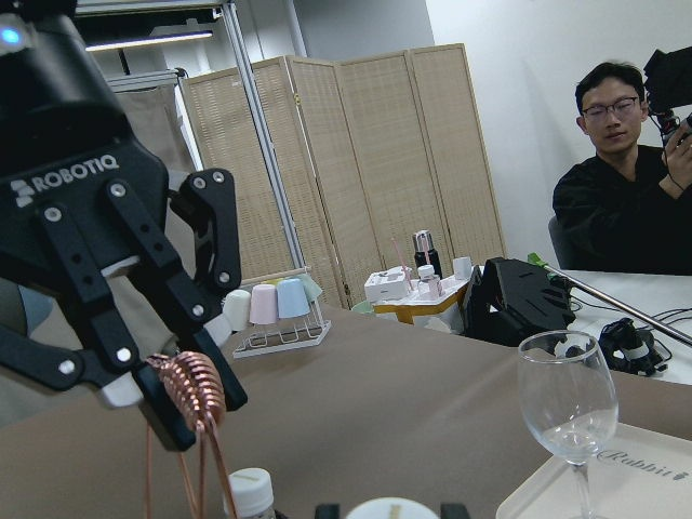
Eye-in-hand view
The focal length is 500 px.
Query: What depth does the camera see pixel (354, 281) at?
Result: Approximately 213 cm.
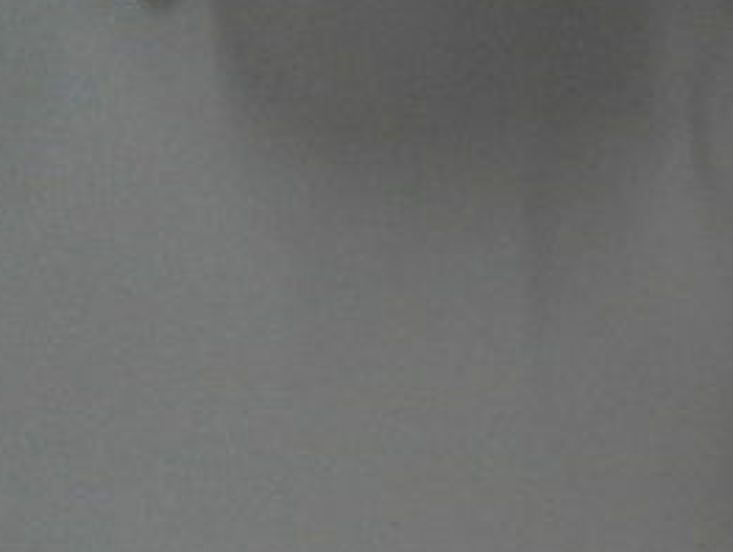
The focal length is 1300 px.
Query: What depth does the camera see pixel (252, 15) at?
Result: Approximately 39 cm.
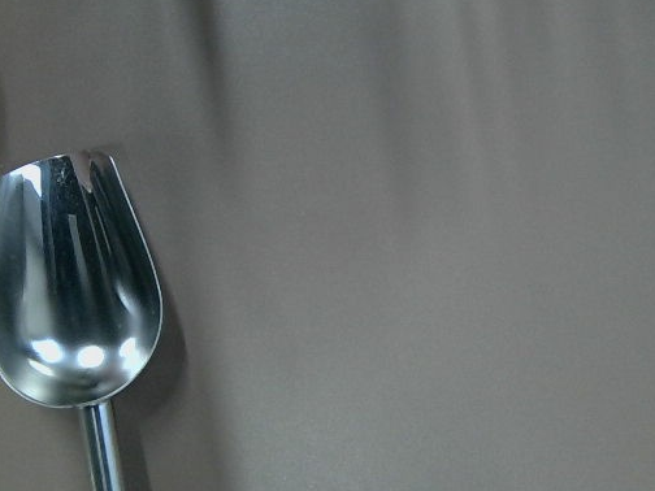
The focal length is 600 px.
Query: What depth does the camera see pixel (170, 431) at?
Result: Approximately 36 cm.
